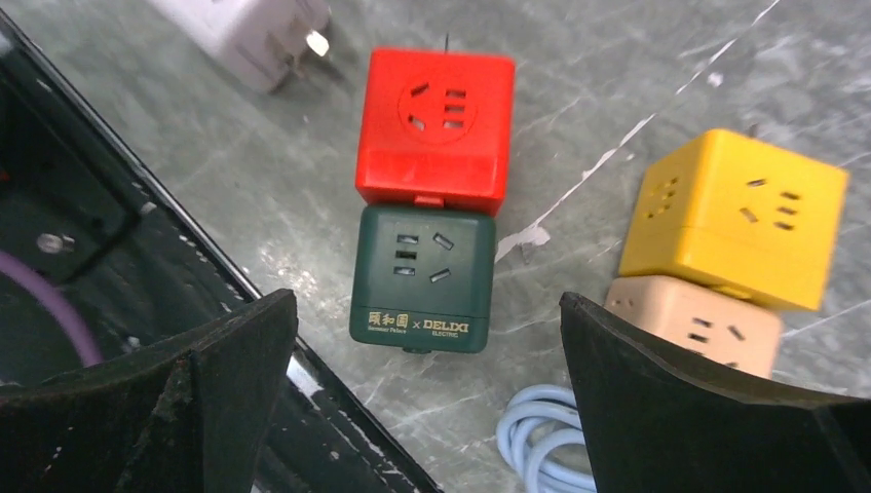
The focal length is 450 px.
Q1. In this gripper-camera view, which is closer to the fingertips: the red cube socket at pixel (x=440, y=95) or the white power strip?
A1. The red cube socket

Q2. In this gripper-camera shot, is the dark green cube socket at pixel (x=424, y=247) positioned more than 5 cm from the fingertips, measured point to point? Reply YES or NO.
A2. NO

